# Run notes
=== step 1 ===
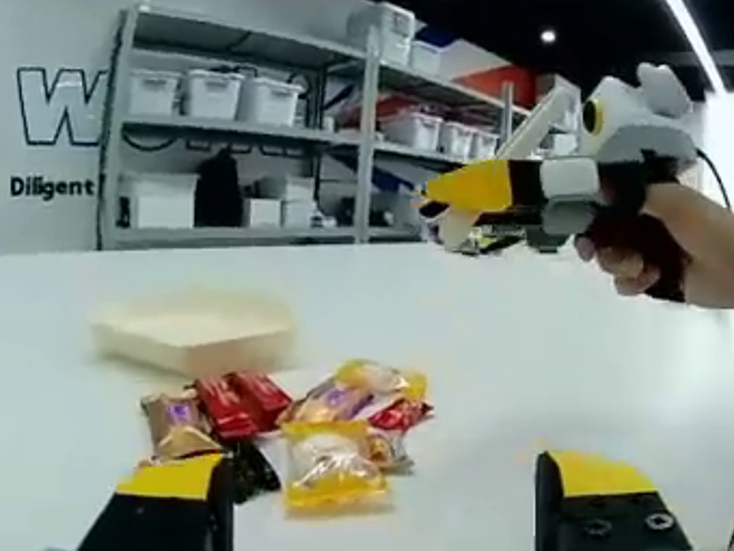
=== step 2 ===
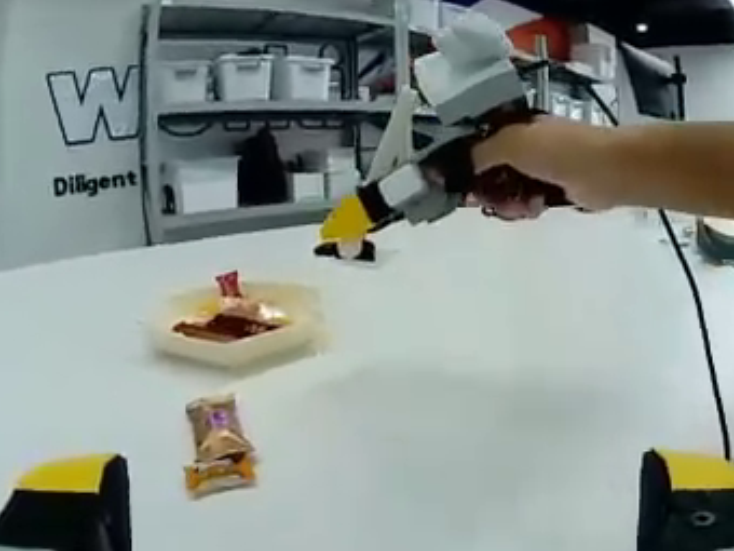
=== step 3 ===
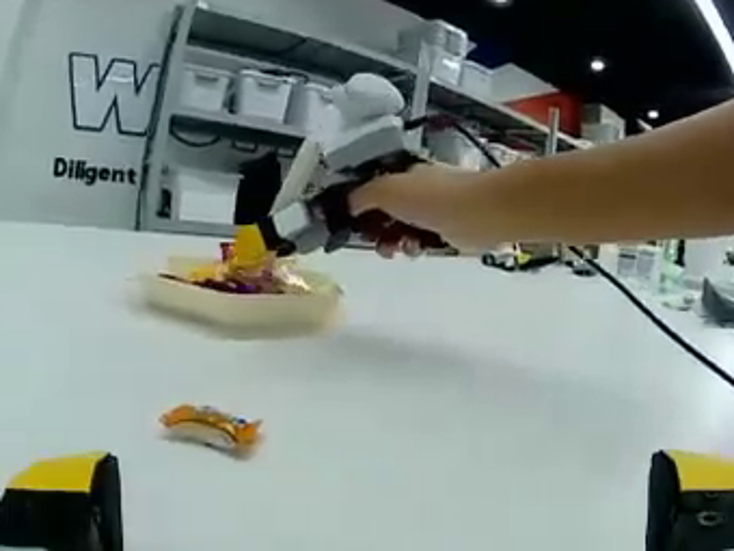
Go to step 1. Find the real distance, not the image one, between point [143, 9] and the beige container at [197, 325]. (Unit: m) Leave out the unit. 2.08
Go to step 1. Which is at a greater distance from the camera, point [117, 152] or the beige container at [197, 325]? point [117, 152]
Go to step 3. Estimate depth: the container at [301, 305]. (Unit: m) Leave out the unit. 0.39
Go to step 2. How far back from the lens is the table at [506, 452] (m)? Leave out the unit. 0.29
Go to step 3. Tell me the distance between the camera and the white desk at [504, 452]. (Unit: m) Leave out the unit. 0.23
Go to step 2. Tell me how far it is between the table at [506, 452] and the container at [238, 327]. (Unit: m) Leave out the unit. 0.29
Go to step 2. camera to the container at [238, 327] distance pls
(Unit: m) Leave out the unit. 0.46
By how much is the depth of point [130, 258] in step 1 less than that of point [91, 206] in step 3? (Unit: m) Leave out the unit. 1.41
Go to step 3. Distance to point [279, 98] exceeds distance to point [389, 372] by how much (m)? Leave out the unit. 1.93
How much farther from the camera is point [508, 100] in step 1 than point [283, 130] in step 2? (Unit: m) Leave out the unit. 0.61
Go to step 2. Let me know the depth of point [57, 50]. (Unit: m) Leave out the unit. 2.02
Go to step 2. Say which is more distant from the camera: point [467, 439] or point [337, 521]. point [467, 439]
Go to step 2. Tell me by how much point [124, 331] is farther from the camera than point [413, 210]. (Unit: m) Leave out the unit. 0.21
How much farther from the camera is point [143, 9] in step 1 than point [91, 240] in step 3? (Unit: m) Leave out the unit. 0.97
